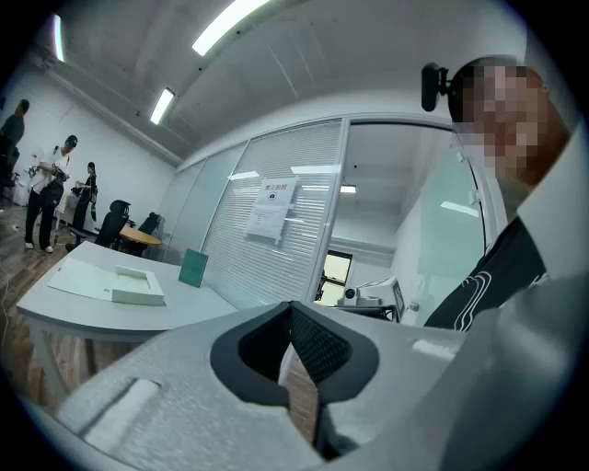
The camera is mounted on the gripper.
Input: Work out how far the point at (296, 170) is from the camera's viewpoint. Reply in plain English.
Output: Relative to the camera, the point at (296, 170) sits at a depth of 99cm.
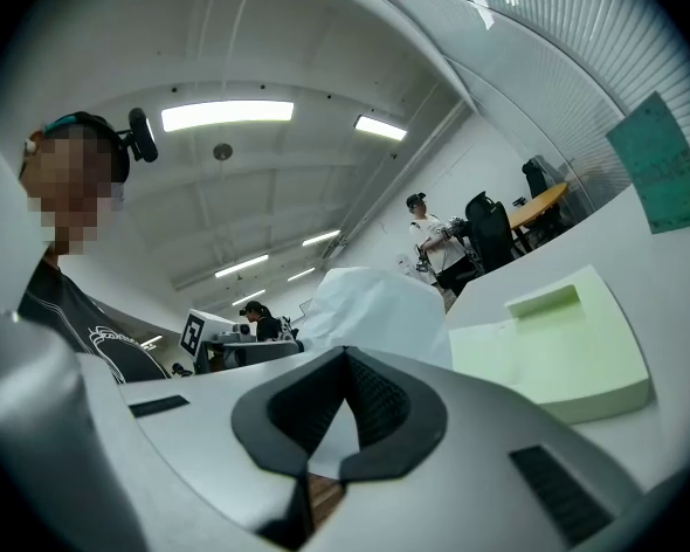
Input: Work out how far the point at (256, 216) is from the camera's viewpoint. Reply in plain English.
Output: Relative to the camera, the point at (256, 216) sits at a depth of 395cm.
